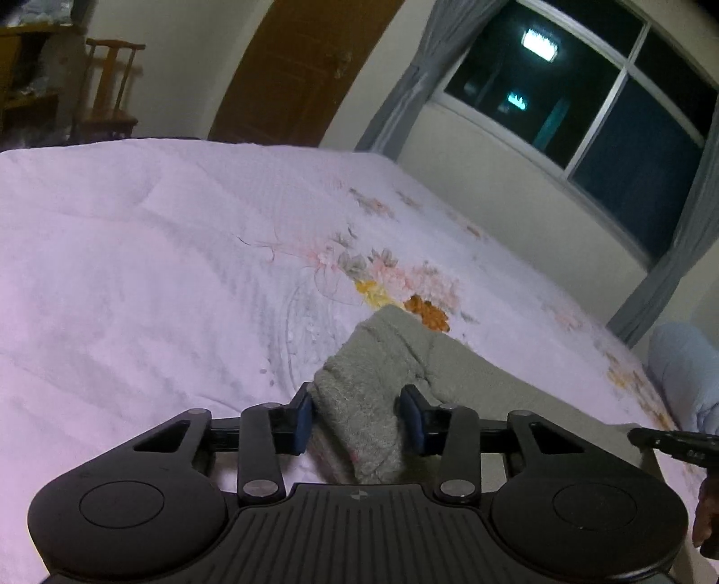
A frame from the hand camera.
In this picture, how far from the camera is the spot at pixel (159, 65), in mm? Around 1235 millimeters.
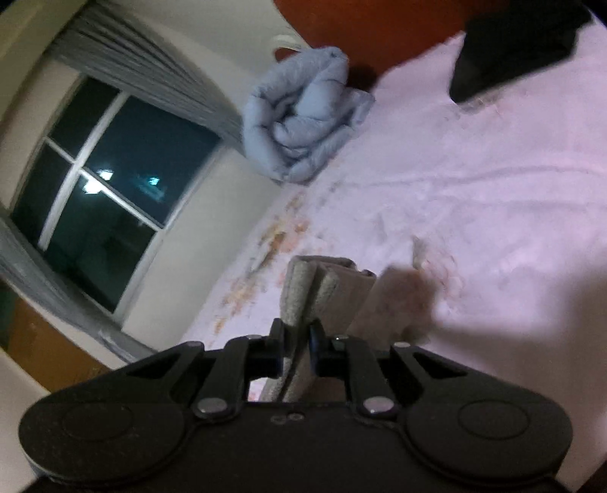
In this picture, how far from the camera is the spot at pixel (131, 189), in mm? Around 1688 millimeters.
